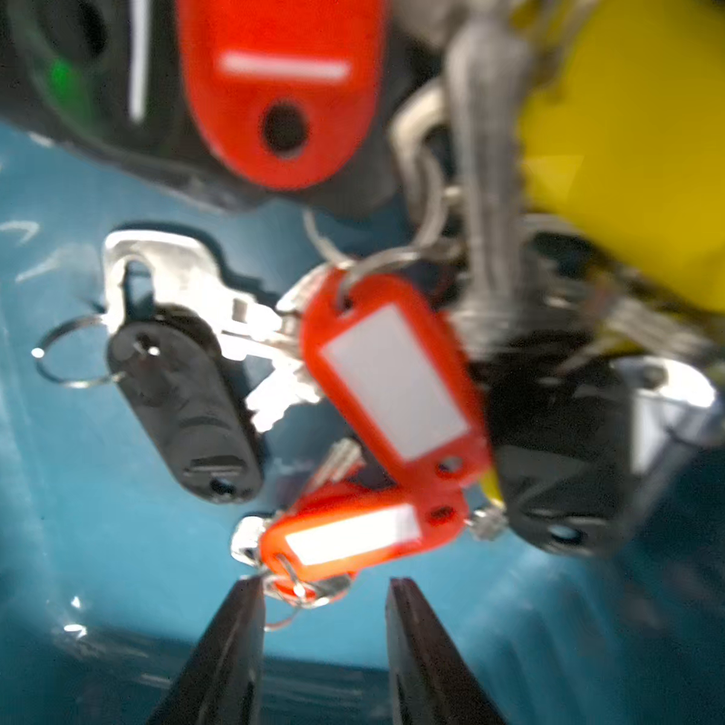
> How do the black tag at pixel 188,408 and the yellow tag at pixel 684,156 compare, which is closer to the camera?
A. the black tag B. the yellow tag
B.
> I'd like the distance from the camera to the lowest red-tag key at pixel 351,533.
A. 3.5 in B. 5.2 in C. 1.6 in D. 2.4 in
A.
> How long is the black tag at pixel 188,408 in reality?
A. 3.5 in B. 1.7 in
B.
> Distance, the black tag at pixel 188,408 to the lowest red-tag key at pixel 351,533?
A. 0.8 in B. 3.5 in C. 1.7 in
C.
